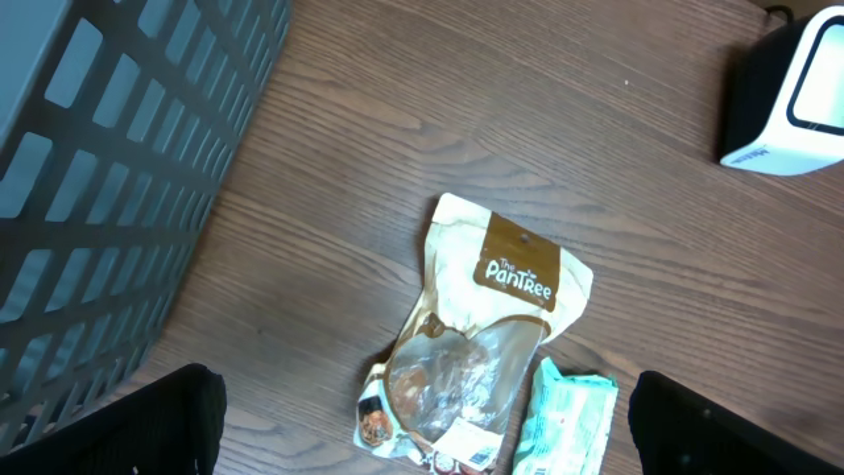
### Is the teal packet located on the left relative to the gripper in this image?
No.

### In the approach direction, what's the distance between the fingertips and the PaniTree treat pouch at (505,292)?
209 millimeters.

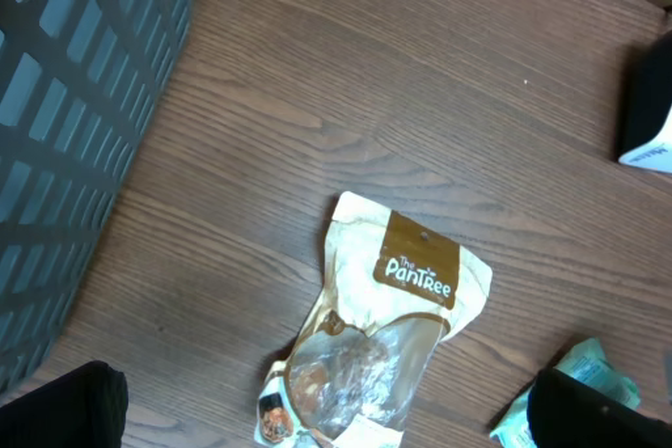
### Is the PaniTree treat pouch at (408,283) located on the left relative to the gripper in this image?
No.

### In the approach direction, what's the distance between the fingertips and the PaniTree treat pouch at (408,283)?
210 millimeters.

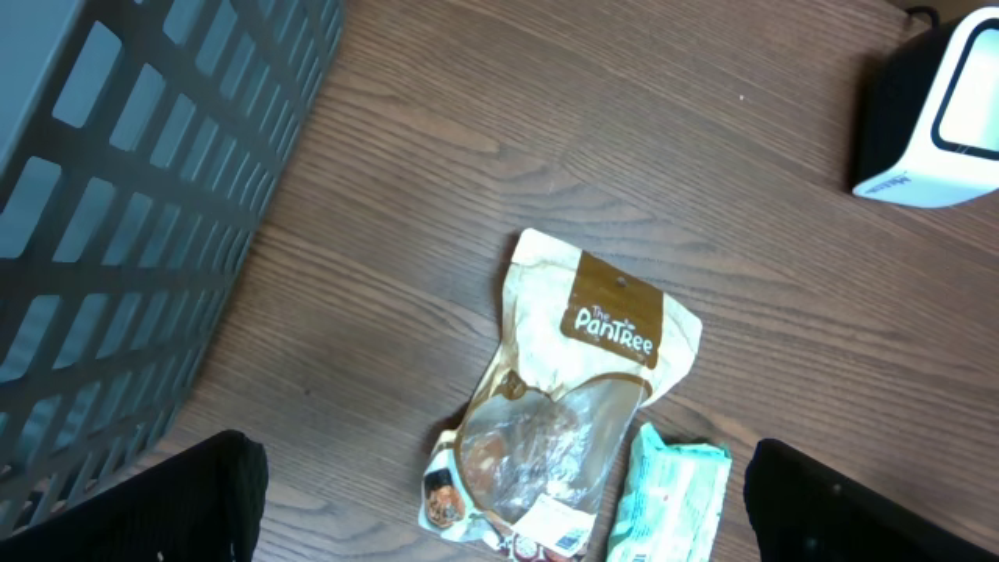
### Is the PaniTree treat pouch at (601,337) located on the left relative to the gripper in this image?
No.

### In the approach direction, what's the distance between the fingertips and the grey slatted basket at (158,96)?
104 millimeters.

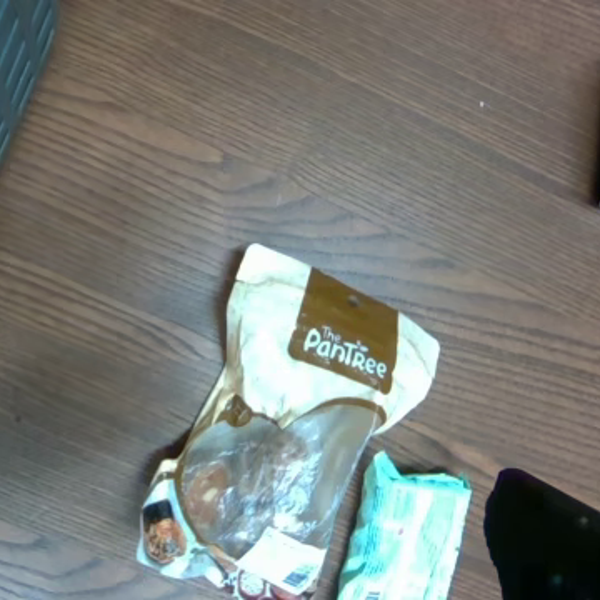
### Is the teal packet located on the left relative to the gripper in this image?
No.

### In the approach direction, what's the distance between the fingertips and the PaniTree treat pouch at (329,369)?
209 millimeters.

